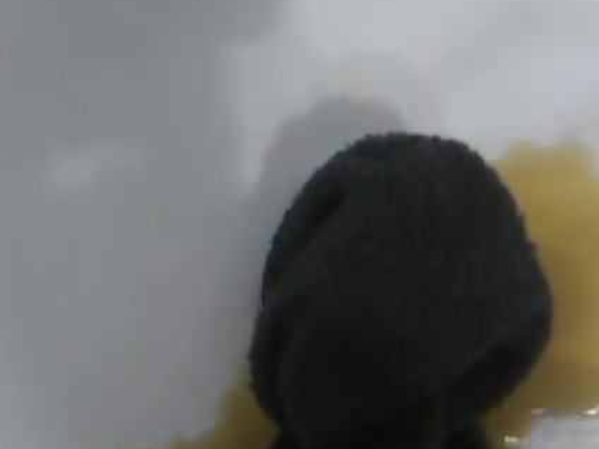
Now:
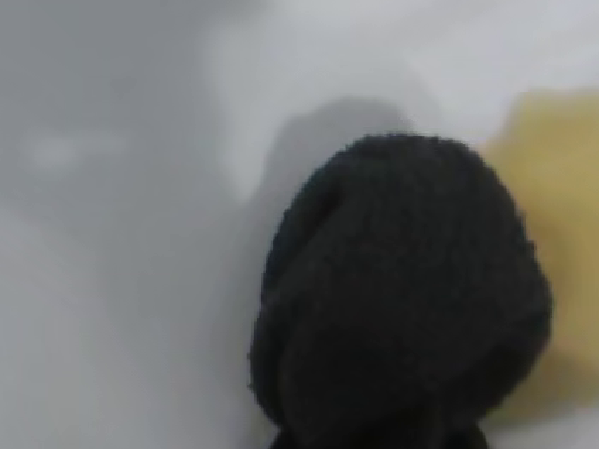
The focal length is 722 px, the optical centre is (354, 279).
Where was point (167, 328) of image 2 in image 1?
[40, 416]
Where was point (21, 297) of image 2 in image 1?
out of view
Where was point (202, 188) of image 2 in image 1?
[70, 287]
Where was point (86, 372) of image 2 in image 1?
out of view
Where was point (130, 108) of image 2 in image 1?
[5, 215]
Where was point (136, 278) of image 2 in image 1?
[12, 370]
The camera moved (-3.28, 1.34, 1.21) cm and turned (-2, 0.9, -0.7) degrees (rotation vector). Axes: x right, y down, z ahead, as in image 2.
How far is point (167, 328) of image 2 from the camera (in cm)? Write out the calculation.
In image 1: (40, 416)
Lens distortion: small
Corrected for the turn = (40, 416) rotated by (2, -0.9, 0.7) degrees = (27, 387)
Parallax in x = 27 − 167 = -140 px
Pixels from centre = 27 − 354 = -327 px
Depth = (focal length × move right − pixels from centre × move ahead) / parallax = (722 × (-3.28) − (-327) × 1.21) / (-140) = (-2368.16 − (-395.67)) / (-140) = -1972.49 / (-140) = 14.1 cm
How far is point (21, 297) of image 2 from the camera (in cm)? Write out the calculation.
In image 1: out of view, so can't triangulate
Depth ≈ 14.8 cm
